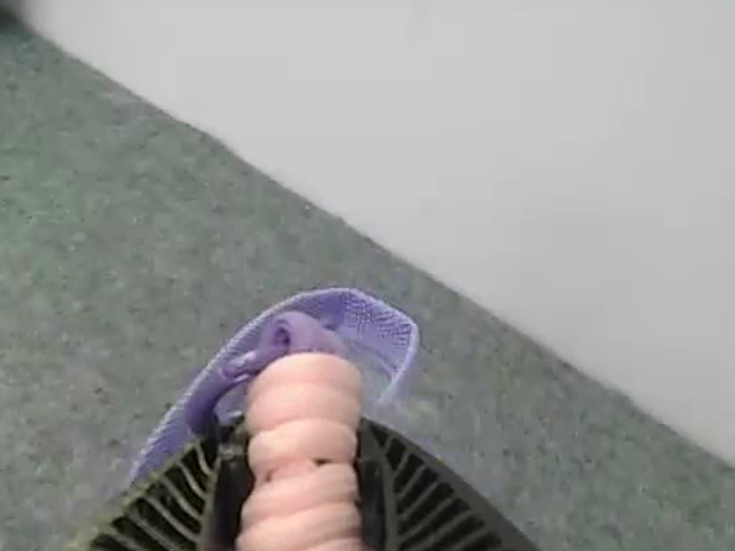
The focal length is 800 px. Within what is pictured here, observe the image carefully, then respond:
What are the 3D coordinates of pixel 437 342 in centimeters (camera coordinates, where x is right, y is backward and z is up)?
(4.3, -49.4, -4.1)

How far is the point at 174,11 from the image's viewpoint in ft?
1.714

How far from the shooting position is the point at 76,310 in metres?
0.435

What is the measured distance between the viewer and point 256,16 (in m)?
0.494

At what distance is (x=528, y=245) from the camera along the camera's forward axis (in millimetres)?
487

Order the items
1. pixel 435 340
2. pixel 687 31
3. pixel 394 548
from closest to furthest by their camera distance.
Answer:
pixel 394 548 < pixel 687 31 < pixel 435 340

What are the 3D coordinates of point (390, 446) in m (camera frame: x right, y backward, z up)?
(0.003, -0.118, -0.025)

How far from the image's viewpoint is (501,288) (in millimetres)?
514

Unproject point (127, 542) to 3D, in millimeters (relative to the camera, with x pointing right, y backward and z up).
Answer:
(-28, -94, -31)

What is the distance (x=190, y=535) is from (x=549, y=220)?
0.398 meters

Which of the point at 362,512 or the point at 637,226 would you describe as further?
the point at 637,226

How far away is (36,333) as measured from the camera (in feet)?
1.373

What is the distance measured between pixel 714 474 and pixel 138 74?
458 mm

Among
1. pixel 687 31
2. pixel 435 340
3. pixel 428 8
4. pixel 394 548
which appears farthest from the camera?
pixel 435 340

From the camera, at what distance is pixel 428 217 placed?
0.512 metres

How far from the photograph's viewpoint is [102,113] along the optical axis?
55.0cm

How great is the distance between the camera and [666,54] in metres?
0.391

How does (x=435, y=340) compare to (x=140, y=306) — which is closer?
(x=140, y=306)

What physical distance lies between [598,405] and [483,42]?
0.751 feet

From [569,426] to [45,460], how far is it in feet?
0.947

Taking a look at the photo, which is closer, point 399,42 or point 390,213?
point 399,42

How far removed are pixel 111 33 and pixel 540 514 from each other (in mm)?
419

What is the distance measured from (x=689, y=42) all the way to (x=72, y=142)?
0.371 metres
